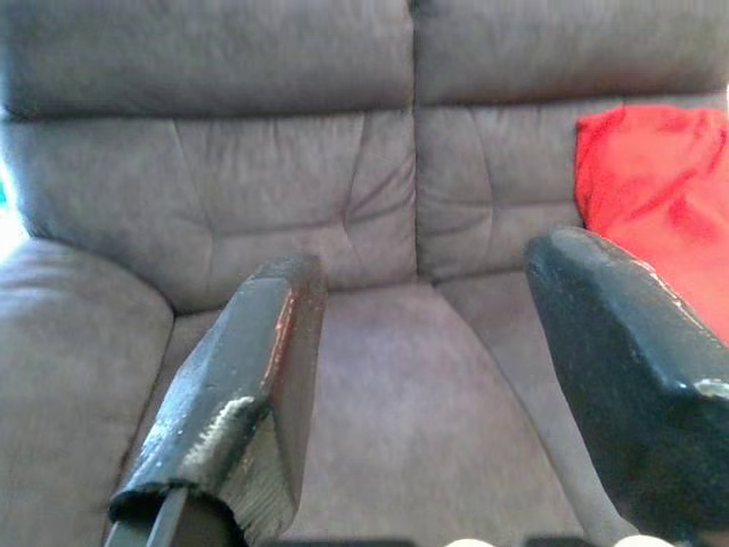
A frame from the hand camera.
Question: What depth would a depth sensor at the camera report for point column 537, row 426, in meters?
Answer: The camera sees point column 537, row 426 at a depth of 0.558 metres.

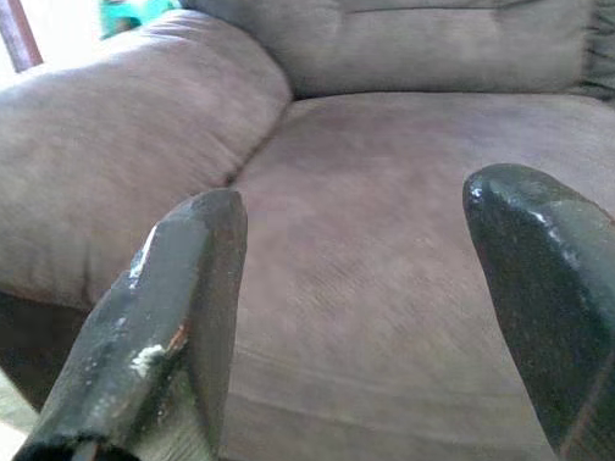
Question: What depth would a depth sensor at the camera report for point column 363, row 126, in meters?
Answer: The camera sees point column 363, row 126 at a depth of 0.627 metres.

